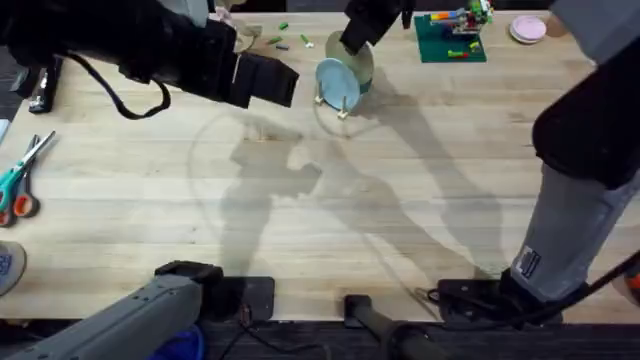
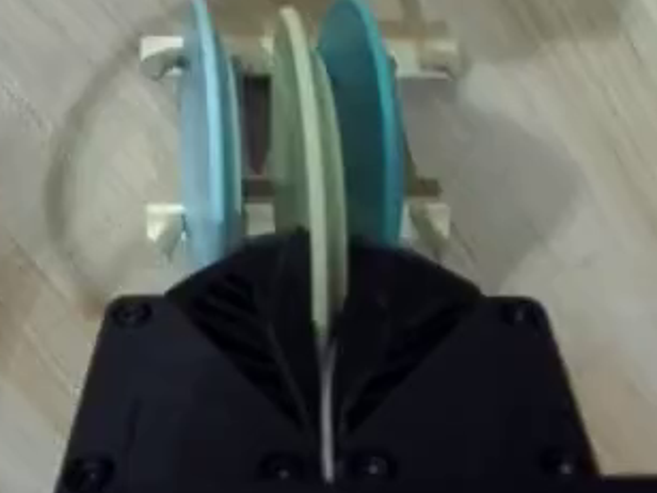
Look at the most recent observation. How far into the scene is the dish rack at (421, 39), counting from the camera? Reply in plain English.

Relative to the camera, the dish rack at (421, 39) sits at a depth of 31.9 centimetres.

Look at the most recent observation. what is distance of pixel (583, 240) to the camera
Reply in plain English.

The image puts pixel (583, 240) at a depth of 35.2 centimetres.

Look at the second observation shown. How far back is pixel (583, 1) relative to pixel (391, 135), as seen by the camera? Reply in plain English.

With pixel (391, 135) set to zero depth, pixel (583, 1) sits at 10.1 centimetres.

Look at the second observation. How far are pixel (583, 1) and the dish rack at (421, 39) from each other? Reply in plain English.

In the real scene, pixel (583, 1) and the dish rack at (421, 39) are separated by 7.0 centimetres, point to point.

